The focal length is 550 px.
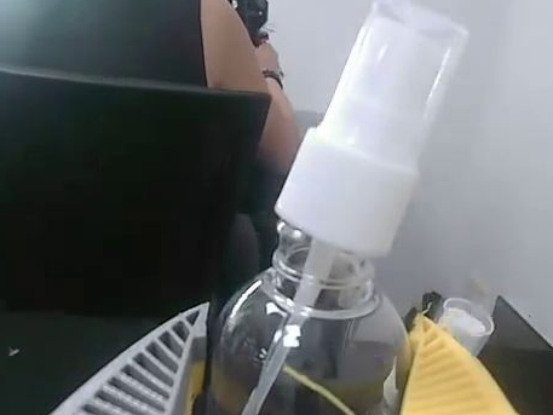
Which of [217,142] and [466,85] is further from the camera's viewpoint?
[466,85]

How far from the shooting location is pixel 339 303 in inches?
4.13

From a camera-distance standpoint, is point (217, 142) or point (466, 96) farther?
point (466, 96)

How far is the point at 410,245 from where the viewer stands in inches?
70.37

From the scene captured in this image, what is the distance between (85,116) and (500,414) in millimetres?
498

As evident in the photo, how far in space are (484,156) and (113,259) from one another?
1.15 meters

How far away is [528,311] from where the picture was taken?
1264mm

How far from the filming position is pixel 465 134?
1558 mm

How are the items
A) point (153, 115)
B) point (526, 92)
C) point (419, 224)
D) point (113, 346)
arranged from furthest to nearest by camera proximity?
point (419, 224), point (526, 92), point (153, 115), point (113, 346)

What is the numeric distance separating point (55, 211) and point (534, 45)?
1.20m

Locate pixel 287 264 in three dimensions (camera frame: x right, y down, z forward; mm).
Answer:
(2, 11, 109)

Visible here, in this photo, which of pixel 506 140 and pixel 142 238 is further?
pixel 506 140

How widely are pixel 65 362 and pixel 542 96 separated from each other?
4.049ft

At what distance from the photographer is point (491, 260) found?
4.621 feet

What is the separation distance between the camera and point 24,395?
34.5cm

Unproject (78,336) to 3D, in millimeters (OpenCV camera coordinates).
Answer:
(-148, 97, 413)

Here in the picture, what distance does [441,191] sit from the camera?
1652 millimetres

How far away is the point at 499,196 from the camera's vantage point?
4.594ft

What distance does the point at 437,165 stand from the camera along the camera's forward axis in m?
1.68

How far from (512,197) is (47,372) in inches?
48.58

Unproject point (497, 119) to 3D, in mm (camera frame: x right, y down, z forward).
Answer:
(575, -229, 1430)

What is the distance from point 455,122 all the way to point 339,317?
1.60 metres

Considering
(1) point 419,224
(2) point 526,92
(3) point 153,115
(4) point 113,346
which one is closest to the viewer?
(4) point 113,346
